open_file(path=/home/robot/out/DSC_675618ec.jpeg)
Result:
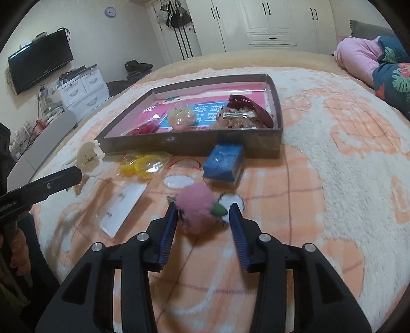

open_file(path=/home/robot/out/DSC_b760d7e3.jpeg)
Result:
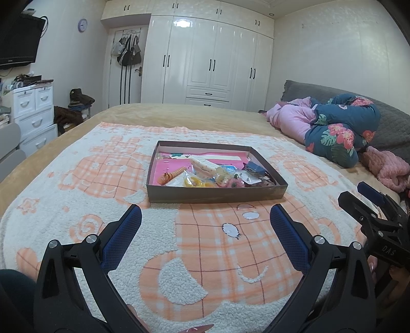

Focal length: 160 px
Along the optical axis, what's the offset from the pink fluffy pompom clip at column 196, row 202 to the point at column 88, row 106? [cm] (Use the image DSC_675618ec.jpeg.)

105.8cm

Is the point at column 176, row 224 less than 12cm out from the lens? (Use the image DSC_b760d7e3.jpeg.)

No

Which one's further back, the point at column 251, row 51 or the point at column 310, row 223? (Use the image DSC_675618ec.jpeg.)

The point at column 251, row 51

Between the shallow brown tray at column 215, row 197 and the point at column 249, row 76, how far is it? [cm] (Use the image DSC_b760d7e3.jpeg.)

300.1cm

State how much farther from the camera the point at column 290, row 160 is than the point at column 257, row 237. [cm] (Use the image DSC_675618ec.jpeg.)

7.8cm

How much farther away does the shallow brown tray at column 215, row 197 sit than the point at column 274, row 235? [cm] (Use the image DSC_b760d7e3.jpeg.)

6.6cm

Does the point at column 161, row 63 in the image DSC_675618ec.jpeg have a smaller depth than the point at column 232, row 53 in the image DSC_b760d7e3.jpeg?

No

